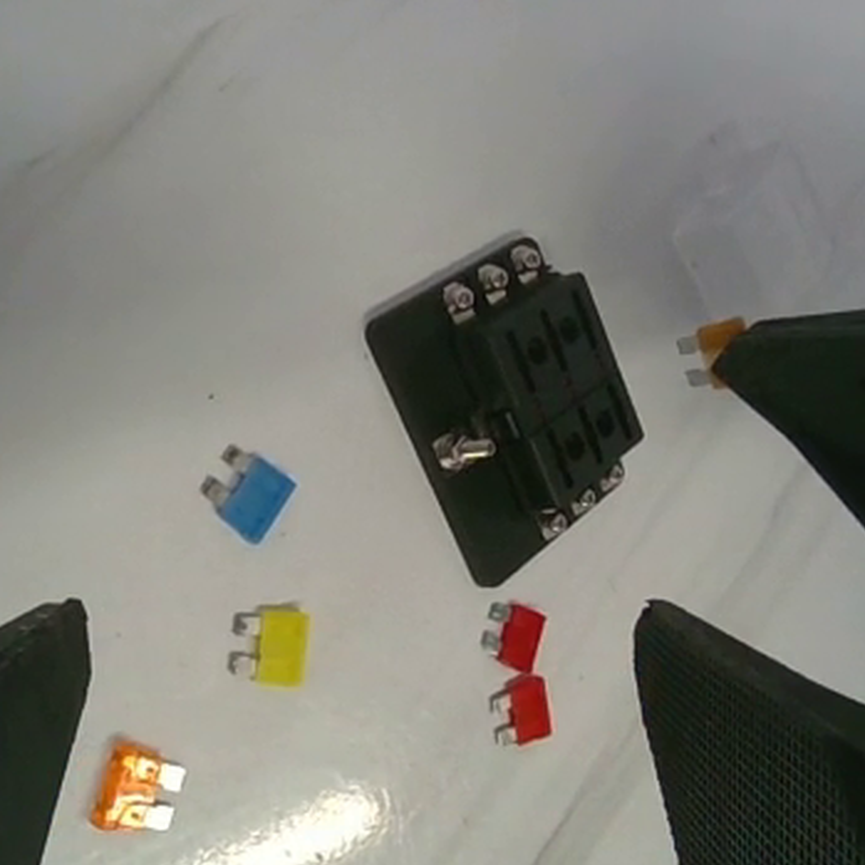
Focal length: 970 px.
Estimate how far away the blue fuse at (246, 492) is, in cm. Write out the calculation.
Real size ≈ 1.8 cm
Edges: (227, 521), (267, 461)
Apparent size = √((267 - 227)² + (521 - 461)²) = 72 px
Distance from the camera = focal length × real size / apparent size = 970 × 1.8 / 72 = 24.2 cm
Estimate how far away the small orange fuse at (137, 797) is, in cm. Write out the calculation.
Real size ≈ 1.8 cm
Edges: (128, 828), (151, 752)
Apparent size = √((151 - 128)² + (828 - 752)²) = 79 px
Distance from the camera = focal length × real size / apparent size = 970 × 1.8 / 79 = 22.1 cm
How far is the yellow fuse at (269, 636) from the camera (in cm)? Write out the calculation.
Real size ≈ 1.9 cm
Edges: (267, 682), (272, 605)
Apparent size = √((272 - 267)² + (682 - 605)²) = 77 px
Distance from the camera = focal length × real size / apparent size = 970 × 1.9 / 77 = 23.9 cm
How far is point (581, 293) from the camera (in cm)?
28.5
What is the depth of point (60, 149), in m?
0.22
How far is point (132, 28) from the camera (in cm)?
22.8
